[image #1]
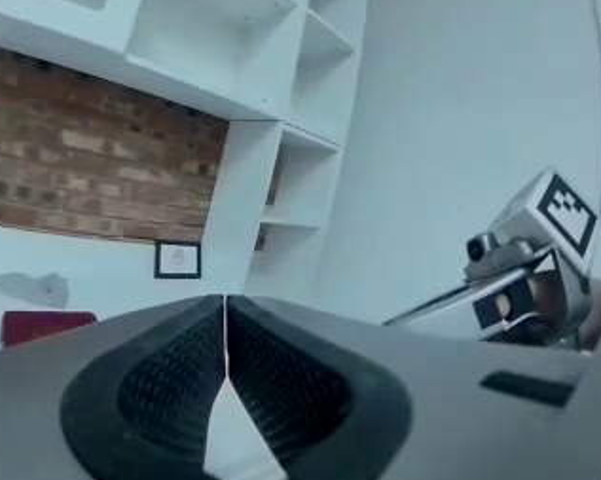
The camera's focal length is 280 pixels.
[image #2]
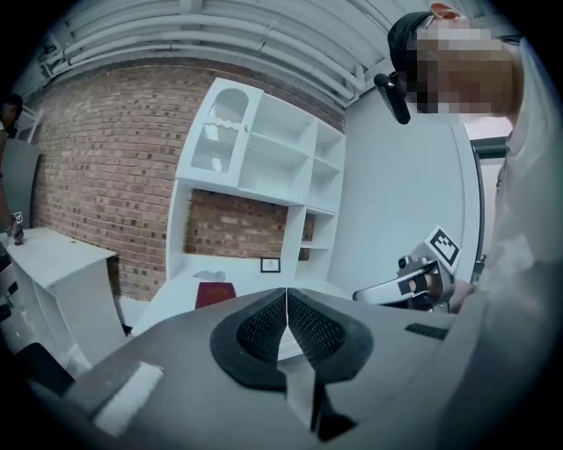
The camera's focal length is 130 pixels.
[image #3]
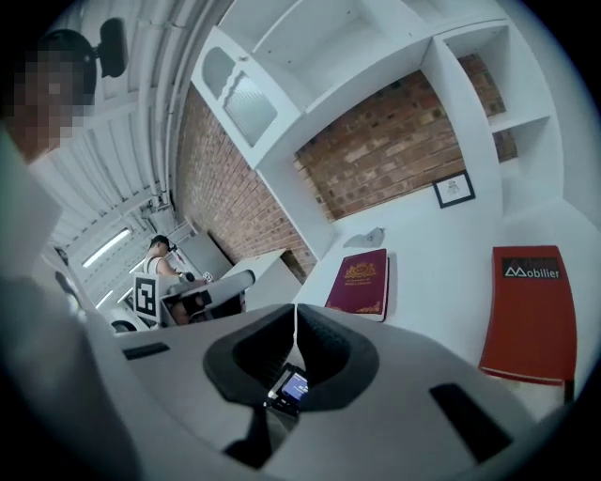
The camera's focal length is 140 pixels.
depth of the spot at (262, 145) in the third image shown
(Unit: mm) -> 454
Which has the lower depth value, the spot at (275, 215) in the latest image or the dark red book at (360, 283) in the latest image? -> dark red book at (360, 283) in the latest image
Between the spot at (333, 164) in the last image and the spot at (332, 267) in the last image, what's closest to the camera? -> spot at (332, 267) in the last image
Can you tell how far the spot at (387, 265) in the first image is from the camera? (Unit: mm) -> 1154
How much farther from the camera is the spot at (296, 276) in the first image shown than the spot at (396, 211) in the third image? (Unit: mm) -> 434
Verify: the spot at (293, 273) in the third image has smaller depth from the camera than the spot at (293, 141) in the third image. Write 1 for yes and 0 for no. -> 0
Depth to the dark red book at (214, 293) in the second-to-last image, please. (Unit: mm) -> 477
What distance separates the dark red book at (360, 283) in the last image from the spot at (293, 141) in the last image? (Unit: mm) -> 552
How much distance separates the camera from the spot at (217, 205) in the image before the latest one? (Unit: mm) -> 864
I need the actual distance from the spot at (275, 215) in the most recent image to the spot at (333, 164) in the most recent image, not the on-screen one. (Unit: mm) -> 607
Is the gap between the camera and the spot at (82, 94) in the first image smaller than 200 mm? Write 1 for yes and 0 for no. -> 0
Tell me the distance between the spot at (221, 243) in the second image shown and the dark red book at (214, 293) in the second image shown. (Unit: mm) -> 467
